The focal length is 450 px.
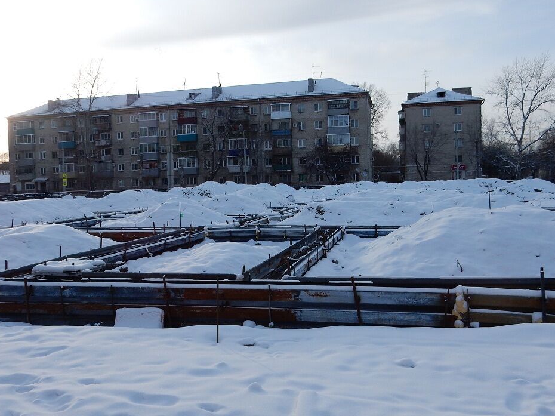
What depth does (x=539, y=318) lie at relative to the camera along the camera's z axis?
5.70m

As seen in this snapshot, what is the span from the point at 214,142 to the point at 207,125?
4.28m

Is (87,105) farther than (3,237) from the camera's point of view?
Yes

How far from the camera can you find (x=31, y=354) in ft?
17.8

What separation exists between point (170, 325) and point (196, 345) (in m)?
1.19

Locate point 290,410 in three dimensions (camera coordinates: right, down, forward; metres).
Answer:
(0.11, 1.73, 3.91)

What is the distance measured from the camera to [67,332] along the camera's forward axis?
625 cm

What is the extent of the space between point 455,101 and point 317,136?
57.0 feet

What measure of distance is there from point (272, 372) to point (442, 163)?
54.5m

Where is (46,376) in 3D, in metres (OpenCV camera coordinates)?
(-2.38, 1.73, 4.71)

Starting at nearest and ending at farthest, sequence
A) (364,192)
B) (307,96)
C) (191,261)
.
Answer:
(191,261) → (364,192) → (307,96)

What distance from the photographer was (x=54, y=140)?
6201 centimetres

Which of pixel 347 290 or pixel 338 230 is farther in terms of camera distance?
pixel 338 230

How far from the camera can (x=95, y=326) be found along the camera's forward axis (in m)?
6.71

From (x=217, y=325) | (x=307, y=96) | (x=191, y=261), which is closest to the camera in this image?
(x=217, y=325)

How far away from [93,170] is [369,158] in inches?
1415

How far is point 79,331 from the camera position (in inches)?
248

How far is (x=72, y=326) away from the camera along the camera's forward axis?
21.4ft

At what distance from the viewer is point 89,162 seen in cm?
5393

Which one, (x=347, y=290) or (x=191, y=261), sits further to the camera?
(x=191, y=261)

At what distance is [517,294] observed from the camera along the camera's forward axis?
229 inches

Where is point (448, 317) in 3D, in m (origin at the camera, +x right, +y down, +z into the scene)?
(2.26, 1.44, 6.05)

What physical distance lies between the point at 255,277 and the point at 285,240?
682 centimetres
